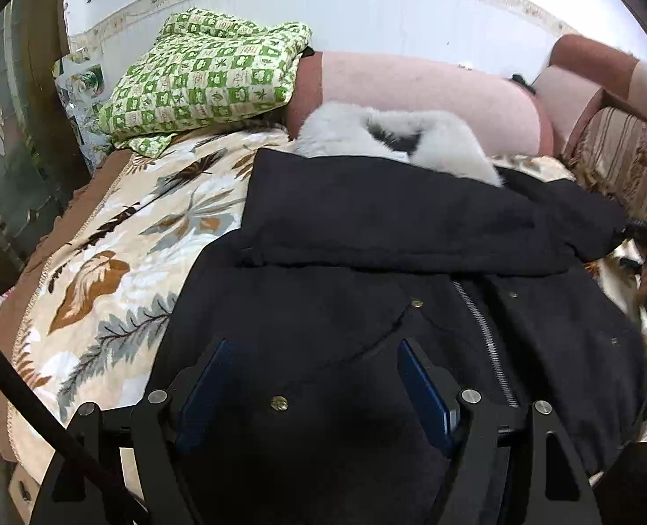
**How distant is the leaf-patterned blanket seen at x=110, y=262 from the spot seen at x=207, y=73? Reply in plain English.**
Measured in 3D, the distance from the spot seen at x=207, y=73 to the leaf-patterned blanket seen at x=110, y=262 is 42.3 cm.

**Which one is deeper in the image, the spot seen at x=207, y=73 or point x=472, y=383? Reply in plain English.**
Between point x=472, y=383 and the spot seen at x=207, y=73, the one lying at greater depth is the spot seen at x=207, y=73.

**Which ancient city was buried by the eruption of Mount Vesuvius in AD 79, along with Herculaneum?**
Pompeii

**How far is the white fur collar seen at x=396, y=139 from where the picture was taken? Reply in plain English.**
Along the camera's viewing axis, the white fur collar seen at x=396, y=139 is 46.5 cm out.

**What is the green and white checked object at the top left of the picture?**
A pillow or folded bedding

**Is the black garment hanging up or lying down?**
It is lying down, spread out over the bedding.

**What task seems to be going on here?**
Handling or folding a garment

